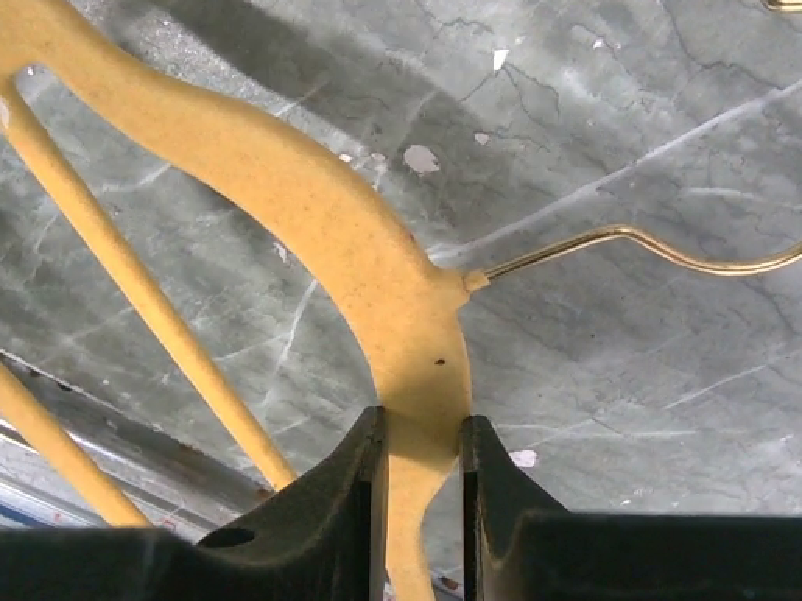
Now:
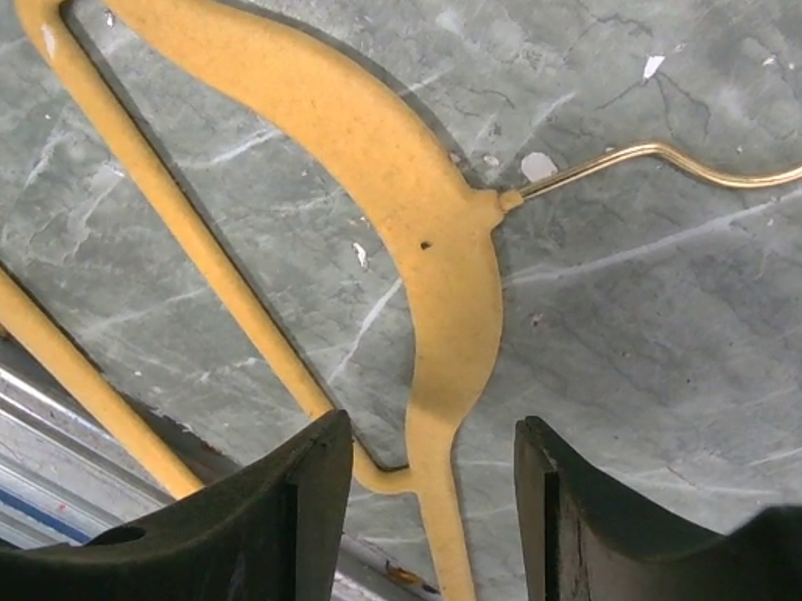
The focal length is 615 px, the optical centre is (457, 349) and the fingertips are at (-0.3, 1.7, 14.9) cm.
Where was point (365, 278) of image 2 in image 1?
[289, 274]
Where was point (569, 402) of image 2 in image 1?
[491, 367]
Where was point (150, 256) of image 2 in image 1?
[99, 273]
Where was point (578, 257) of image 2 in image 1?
[471, 234]
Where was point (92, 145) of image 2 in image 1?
[32, 181]
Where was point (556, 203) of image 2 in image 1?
[442, 188]
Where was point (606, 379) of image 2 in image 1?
[519, 341]
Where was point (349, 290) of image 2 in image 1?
[277, 286]
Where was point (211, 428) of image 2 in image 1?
[178, 426]
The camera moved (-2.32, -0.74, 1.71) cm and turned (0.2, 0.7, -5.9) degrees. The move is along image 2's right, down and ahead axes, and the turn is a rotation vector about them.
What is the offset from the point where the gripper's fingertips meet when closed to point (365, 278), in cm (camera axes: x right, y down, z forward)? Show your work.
In image 1: (289, 274)
Lens distortion: small
Corrected for the turn = (289, 274) rotated by (-0.2, -0.7, 5.9) degrees = (290, 259)
Parallax in x = 290 − 365 = -75 px
Pixels from centre = 290 − 457 = -167 px
Depth = (focal length × move right − pixels from centre × move ahead) ÷ parallax = (615 × (-2.32) − (-167) × 1.71) ÷ (-75) = (-1426.8 − (-285.57)) ÷ (-75) = -1141.23 ÷ (-75) = 15.2 cm
Right of the camera = (x − centre x) × depth ÷ focal length = (365 − 457) × 15.2 ÷ 615 = -2.3 cm
Down from the camera = (y − centre y) × depth ÷ focal length = (278 − 349) × 15.2 ÷ 615 = -1.8 cm
Offset = (right, down, depth) − fingertips = (-2.3, -1.8, 15.2) − (-0.3, 1.7, 14.9) = (-2.0, -3.5, 0.3) cm
Between the fingers? no
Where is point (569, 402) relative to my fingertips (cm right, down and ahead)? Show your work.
In image 1: (491, 367)
Lens distortion: small
Corrected for the turn = (491, 367) rotated by (-0.2, -0.7, 5.9) degrees = (481, 372)
Parallax in x = 481 − 569 = -88 px
Pixels from centre = 481 − 457 = 24 px
Depth = (focal length × move right − pixels from centre × move ahead) ÷ parallax = (615 × (-2.32) − 24 × 1.71) ÷ (-88) = (-1426.8 − 41.04) ÷ (-88) = -1467.84 ÷ (-88) = 16.7 cm
Right of the camera = (x − centre x) × depth ÷ focal length = (569 − 457) × 16.7 ÷ 615 = 3.0 cm
Down from the camera = (y − centre y) × depth ÷ focal length = (402 − 349) × 16.7 ÷ 615 = 1.4 cm
Offset = (right, down, depth) − fingertips = (3.0, 1.4, 16.7) − (-0.3, 1.7, 14.9) = (3.3, -0.3, 1.8) cm
Between the fingers? maybe
